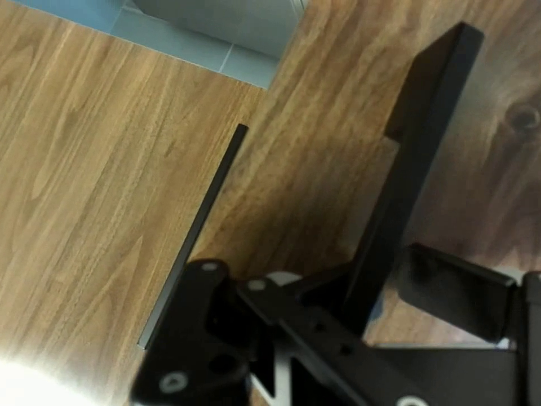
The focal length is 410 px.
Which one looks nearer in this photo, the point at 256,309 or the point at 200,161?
the point at 256,309

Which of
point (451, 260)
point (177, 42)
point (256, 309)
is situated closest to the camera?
point (256, 309)

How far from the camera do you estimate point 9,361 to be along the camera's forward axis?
17.17 inches

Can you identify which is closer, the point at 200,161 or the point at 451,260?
the point at 451,260

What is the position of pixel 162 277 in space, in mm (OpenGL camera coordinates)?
(-103, -72, -409)

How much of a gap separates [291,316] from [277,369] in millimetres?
13

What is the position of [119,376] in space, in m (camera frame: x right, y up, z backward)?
(-0.140, -0.163, -0.402)

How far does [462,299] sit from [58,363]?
42.9 cm

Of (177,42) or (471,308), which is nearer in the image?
(471,308)

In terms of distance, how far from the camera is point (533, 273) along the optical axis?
0.116m

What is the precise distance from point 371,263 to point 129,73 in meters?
0.431

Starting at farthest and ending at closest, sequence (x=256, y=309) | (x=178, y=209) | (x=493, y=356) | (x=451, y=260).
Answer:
(x=178, y=209), (x=451, y=260), (x=256, y=309), (x=493, y=356)

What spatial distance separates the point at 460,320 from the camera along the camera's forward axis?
0.095m

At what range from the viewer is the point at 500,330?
0.087 meters

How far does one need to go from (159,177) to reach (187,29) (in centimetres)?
53.8

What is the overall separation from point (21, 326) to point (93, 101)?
0.245m

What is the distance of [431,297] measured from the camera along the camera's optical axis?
0.384 feet

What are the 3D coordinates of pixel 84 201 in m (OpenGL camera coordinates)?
(-0.192, 0.001, -0.450)

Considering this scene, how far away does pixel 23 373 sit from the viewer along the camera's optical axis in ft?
1.407

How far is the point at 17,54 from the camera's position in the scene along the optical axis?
0.518m

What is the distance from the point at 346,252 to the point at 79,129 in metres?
0.410

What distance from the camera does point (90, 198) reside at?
44.9 centimetres

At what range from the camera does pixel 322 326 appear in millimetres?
93
